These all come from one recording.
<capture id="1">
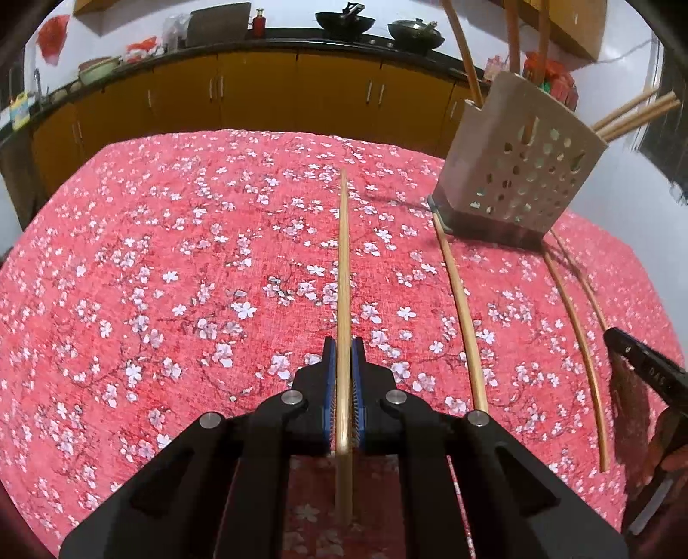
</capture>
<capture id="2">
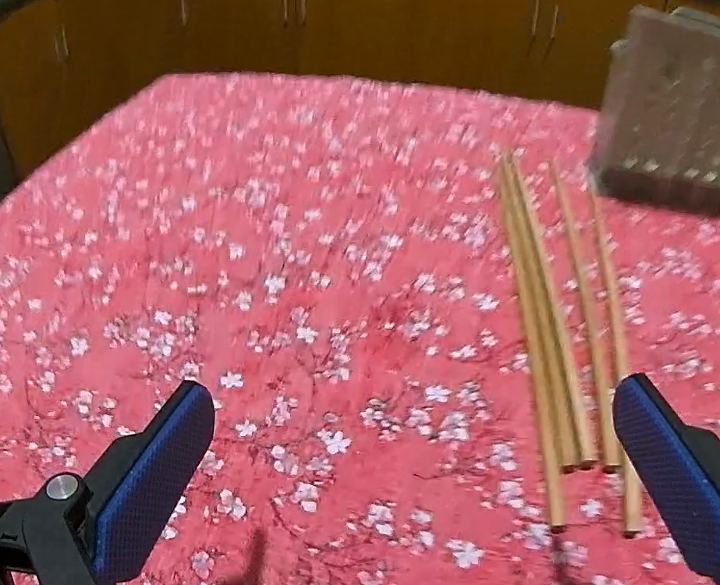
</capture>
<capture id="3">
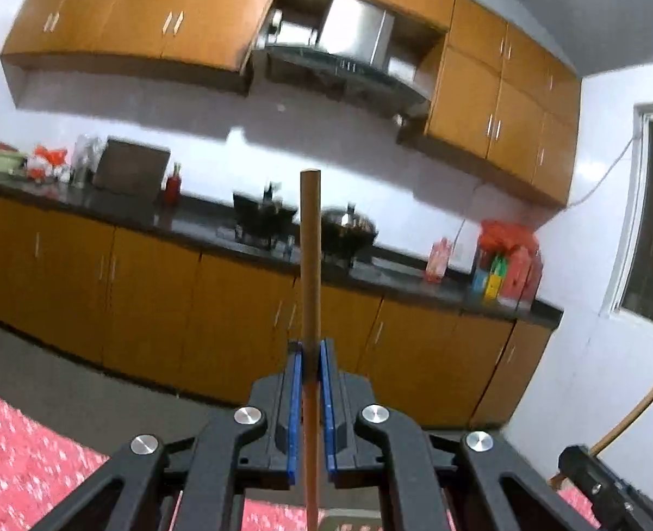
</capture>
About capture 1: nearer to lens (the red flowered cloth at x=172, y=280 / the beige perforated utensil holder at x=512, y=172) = red flowered cloth
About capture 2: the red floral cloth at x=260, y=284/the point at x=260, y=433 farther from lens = red floral cloth at x=260, y=284
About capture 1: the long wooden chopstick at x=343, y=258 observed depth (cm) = 16.6
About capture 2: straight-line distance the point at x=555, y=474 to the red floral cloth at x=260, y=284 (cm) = 17.4
